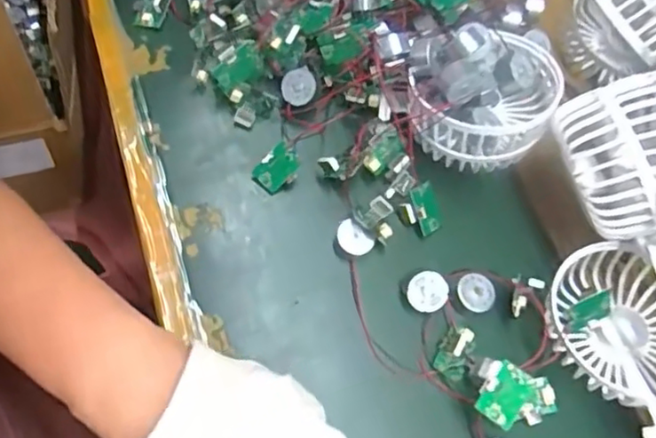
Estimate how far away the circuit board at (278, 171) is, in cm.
38.8
